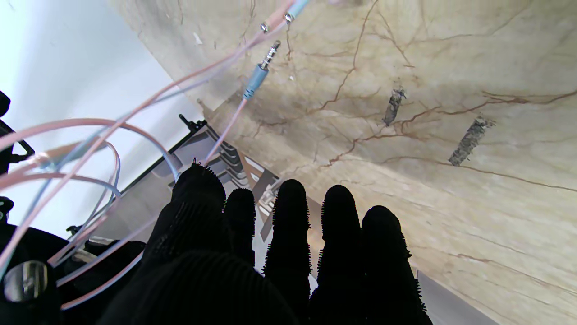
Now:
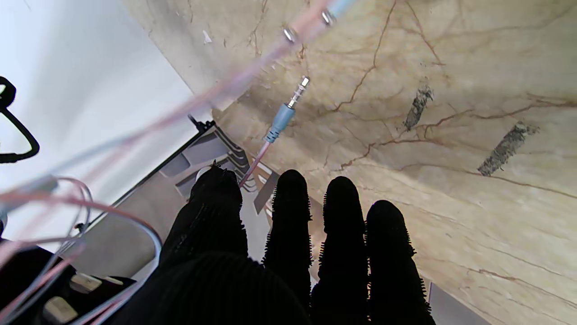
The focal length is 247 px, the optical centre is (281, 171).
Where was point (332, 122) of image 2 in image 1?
[318, 119]
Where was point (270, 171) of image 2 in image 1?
[262, 169]
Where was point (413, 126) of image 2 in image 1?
[391, 122]
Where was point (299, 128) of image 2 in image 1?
[288, 126]
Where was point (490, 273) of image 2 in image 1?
[467, 256]
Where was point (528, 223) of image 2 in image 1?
[494, 207]
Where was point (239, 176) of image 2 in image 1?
[232, 175]
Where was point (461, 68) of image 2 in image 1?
[427, 70]
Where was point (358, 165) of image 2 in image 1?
[344, 160]
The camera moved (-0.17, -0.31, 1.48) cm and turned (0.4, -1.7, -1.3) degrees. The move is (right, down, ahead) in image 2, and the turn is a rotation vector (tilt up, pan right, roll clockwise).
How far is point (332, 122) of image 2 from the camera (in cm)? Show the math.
In image 1: (318, 119)
Lens distortion: small
Without the rotation = (318, 119) rotated by (-0.4, 1.7, 1.3) degrees = (327, 121)
Shift in x = 327 - 332 = -5 px, too small to triangulate
Depth ≈ 26.4 cm
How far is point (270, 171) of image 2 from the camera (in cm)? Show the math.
In image 1: (262, 169)
Lens distortion: small
Without the rotation = (262, 169) rotated by (-0.4, 1.7, 1.3) degrees = (269, 170)
Shift in x = 269 - 270 = -1 px, too small to triangulate
Depth ≈ 80.4 cm
